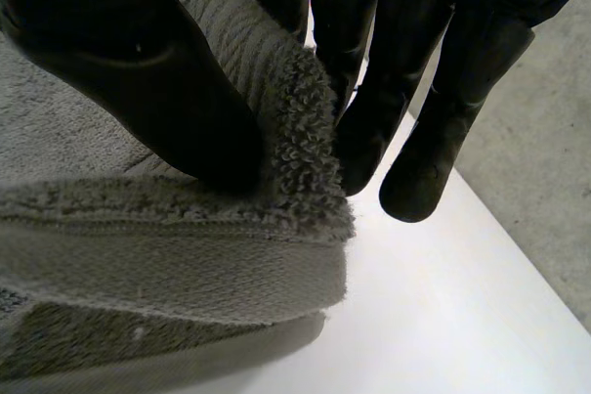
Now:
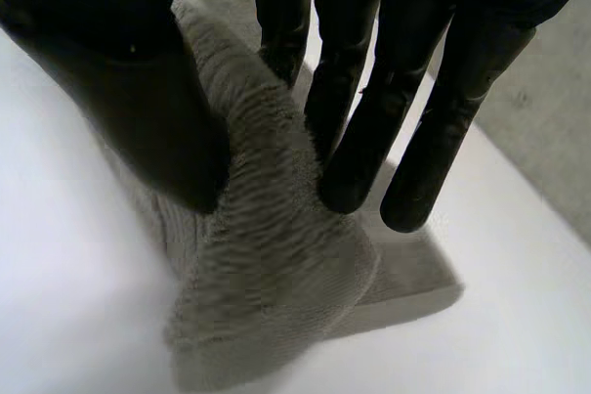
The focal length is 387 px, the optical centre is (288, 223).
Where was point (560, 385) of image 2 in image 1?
out of view
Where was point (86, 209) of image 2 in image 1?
out of view
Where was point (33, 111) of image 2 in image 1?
out of view
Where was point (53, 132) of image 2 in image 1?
out of view
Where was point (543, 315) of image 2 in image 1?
[475, 344]
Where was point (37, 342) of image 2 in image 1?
out of view
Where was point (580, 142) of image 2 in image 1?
[521, 140]
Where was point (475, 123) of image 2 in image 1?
[413, 115]
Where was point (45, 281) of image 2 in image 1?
out of view
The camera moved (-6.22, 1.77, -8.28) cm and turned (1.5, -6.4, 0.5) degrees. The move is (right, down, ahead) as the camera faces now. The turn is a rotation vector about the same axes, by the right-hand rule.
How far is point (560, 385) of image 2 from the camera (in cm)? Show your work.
Same point in image 1: out of view, so can't triangulate
Depth ≈ 34.0 cm
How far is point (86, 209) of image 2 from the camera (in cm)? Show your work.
Same point in image 1: out of view, so can't triangulate
Depth ≈ 21.7 cm
